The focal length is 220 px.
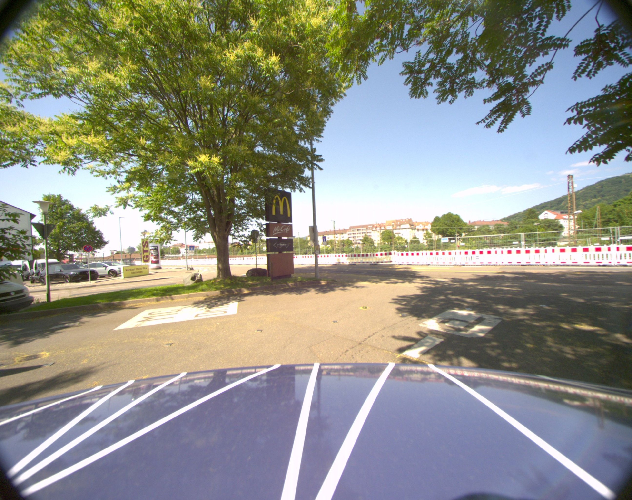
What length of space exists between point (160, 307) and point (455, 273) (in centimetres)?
1409

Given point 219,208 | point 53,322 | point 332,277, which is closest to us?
point 53,322

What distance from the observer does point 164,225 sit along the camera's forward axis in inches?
430

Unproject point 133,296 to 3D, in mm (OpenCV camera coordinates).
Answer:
(-6996, 1680, 8433)

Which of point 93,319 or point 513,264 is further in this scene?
point 513,264

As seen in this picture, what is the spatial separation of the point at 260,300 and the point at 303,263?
17.2m

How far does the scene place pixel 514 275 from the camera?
35.7ft

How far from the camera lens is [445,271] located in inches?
537

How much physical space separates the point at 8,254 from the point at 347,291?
10888 millimetres

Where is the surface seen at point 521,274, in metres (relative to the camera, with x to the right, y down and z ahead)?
(10.24, 1.08, 11.13)

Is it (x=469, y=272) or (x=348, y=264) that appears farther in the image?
(x=348, y=264)

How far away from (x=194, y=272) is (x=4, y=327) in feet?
68.1

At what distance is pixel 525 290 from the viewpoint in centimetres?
751

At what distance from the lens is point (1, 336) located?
197 inches

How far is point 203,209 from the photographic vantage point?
36.4ft

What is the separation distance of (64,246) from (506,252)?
79478 mm

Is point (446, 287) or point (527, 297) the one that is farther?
point (446, 287)

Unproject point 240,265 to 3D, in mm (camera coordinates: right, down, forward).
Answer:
(-10747, 1857, 31204)

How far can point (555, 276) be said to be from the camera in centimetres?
998

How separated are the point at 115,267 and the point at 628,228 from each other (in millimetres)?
49238

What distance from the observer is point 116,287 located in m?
15.5

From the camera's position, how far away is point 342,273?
16109 millimetres

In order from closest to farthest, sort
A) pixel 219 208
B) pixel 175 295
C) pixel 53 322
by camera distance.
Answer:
pixel 53 322 → pixel 175 295 → pixel 219 208
